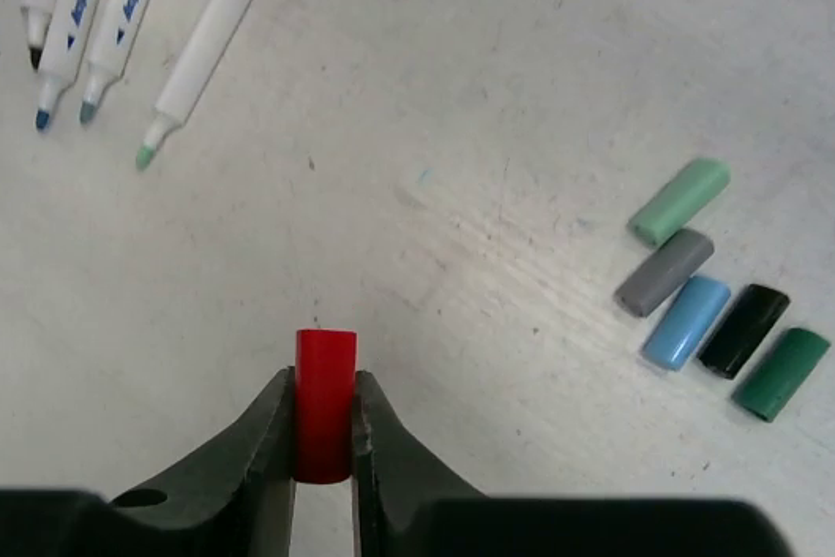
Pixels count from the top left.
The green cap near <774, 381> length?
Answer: Around 3.1 centimetres, longest side.
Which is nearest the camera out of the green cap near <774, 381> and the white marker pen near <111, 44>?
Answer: That would be the green cap.
